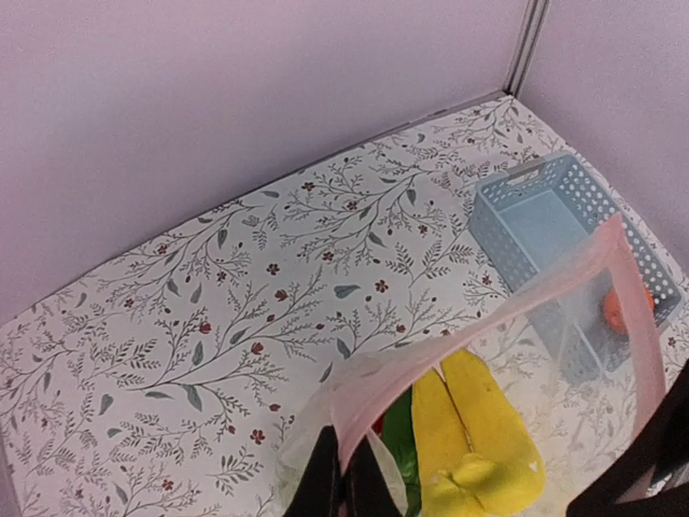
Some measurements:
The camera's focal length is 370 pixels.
**Question:** How far off is the surface at x=127, y=347 from the surface at x=200, y=180?
[a] 25.3 centimeters [b] 53.9 centimeters
**Answer:** a

**Question:** Say the depth of the surface at x=236, y=208.
[a] 52.9 centimeters [b] 112.7 centimeters [c] 24.9 centimeters
**Answer:** a

**Question:** How far off is the surface at x=348, y=92 from the surface at x=311, y=149?
[a] 10.9 centimeters [b] 95.4 centimeters [c] 46.2 centimeters [d] 22.4 centimeters
**Answer:** a

**Question:** between the surface at x=249, y=28 and the surface at x=398, y=242 which is further from camera
[a] the surface at x=249, y=28 [b] the surface at x=398, y=242
**Answer:** b

**Question:** farther from camera: the surface at x=348, y=92 or the surface at x=127, y=347?
[a] the surface at x=127, y=347 [b] the surface at x=348, y=92
**Answer:** b

**Question:** How far is it from the surface at x=236, y=208 over to the surface at x=249, y=28?
[a] 26.2 centimeters [b] 13.7 centimeters
**Answer:** a

**Question:** The surface at x=200, y=180 or the surface at x=311, y=149, farther from camera?
[a] the surface at x=311, y=149 [b] the surface at x=200, y=180
**Answer:** a

